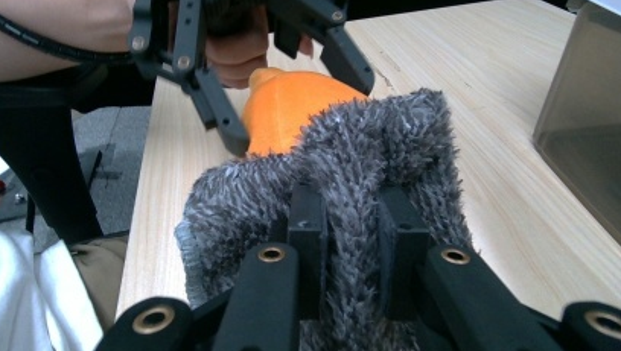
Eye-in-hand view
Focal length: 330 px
The camera depth at the spot at pixel x=358, y=53 is 16.3 cm.
The estimated depth of the grey fuzzy cloth near x=346, y=170 from the camera is 8.3 cm.
Measured from the camera, the spot at pixel x=11, y=187 is 120.1 cm away.
The straight-line distance between the grey fuzzy cloth near x=346, y=170 and the spot at pixel x=545, y=116 is 26.3 cm.
